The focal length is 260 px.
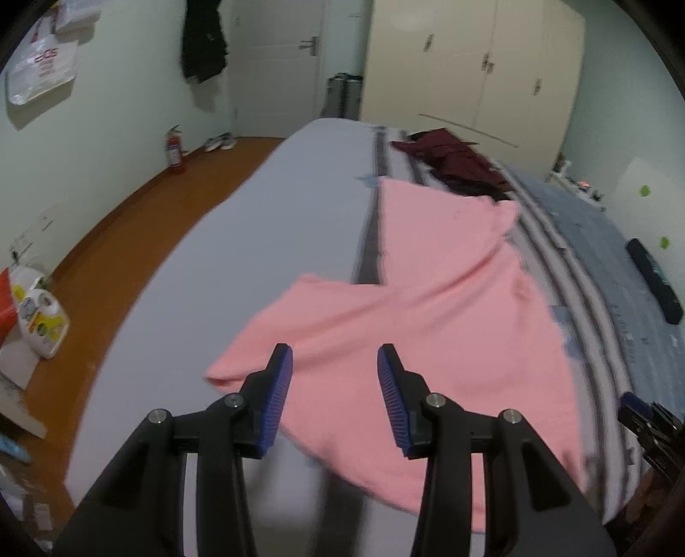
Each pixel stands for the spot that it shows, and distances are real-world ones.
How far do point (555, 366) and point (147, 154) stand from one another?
212.3 centimetres

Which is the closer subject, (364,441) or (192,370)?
(364,441)

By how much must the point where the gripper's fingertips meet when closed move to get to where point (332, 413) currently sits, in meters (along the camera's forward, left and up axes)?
(0.111, 0.004, -0.098)

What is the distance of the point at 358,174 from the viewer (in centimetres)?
65.3

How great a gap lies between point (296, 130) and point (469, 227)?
2137 millimetres

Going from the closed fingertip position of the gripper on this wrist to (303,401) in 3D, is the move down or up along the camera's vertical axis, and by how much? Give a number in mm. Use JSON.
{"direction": "down", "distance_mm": 87}

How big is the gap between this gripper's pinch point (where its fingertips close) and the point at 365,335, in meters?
0.178

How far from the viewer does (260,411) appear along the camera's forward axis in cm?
6.9

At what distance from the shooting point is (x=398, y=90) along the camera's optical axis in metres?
1.341

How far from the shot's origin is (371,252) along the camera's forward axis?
0.430m

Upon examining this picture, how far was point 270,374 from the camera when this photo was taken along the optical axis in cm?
8.8

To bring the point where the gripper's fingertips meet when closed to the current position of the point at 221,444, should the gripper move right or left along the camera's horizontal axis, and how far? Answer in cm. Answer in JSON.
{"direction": "left", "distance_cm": 3.0}

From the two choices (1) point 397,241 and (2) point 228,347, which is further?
(1) point 397,241

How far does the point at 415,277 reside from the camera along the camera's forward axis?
0.377m

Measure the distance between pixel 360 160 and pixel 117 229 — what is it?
4.746ft

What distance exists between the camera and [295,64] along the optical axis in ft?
5.454

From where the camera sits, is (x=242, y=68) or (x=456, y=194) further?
(x=242, y=68)

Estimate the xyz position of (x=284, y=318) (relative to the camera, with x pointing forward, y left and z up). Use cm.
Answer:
(31.3, 6.2, -4.5)

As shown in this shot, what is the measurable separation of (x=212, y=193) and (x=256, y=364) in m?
1.508

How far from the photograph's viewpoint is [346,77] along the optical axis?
1519 millimetres

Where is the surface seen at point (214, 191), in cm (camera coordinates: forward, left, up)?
(147.4, 76.9, 56.7)

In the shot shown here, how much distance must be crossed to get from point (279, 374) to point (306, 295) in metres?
0.254

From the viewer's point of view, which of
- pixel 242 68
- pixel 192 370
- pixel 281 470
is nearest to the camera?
pixel 281 470

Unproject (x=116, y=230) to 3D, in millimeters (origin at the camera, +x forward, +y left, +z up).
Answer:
(1145, 1305, 300)

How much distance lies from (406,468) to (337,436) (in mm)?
79

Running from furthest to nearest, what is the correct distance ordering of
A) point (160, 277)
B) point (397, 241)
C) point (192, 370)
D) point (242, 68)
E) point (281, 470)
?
1. point (242, 68)
2. point (397, 241)
3. point (160, 277)
4. point (192, 370)
5. point (281, 470)

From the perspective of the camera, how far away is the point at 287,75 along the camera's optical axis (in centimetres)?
173.9
